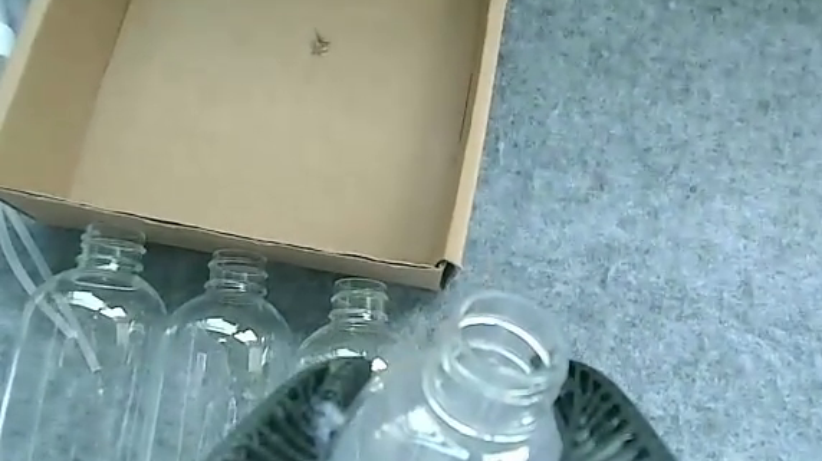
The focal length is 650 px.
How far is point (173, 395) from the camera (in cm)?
22.3
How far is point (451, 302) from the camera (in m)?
0.24
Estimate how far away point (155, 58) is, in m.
0.26
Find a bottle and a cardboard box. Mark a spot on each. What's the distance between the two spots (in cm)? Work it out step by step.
Bottle: at (75, 418), depth ≈ 21.8 cm
Cardboard box: at (260, 76), depth ≈ 25.8 cm
Gap in the image plane ≈ 13.5 cm
Depth gap = 25.8 − 21.8 = 4.0 cm
Distance = √(gap in the image plane² + depth gap²) = √(13.5² + 4.0²) = 14.1 cm
